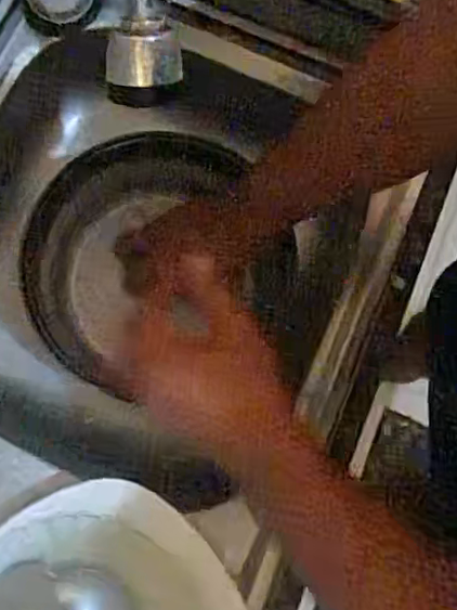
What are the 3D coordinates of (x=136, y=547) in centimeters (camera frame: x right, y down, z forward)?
(-6.9, 17.3, 49.8)

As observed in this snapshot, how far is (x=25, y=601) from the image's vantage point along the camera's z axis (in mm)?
480

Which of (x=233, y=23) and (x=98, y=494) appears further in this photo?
(x=233, y=23)

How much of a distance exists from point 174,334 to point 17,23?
12.89 inches

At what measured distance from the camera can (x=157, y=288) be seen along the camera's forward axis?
24.32 inches

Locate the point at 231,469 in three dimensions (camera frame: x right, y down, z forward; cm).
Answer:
(0.0, 13.6, 58.1)

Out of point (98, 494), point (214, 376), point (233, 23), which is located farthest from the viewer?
point (214, 376)

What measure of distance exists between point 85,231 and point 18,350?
0.473 feet

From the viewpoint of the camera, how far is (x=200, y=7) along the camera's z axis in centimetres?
55.3

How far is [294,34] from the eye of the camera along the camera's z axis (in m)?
0.549

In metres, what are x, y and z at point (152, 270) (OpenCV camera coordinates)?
(-0.074, -0.036, 0.615)

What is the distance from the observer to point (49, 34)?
22.10 inches

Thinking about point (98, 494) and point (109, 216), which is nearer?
point (98, 494)

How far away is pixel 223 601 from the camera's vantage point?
0.498 m

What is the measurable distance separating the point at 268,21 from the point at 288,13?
23 millimetres

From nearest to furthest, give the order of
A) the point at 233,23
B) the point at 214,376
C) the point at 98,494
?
the point at 98,494 < the point at 233,23 < the point at 214,376

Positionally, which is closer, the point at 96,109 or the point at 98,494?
the point at 98,494

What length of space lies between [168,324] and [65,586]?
23.2 cm

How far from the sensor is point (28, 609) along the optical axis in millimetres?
480

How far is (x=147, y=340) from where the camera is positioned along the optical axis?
2.010ft

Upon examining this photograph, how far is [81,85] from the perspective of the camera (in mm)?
627

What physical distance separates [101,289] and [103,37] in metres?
0.248

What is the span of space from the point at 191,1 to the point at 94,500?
0.431 meters
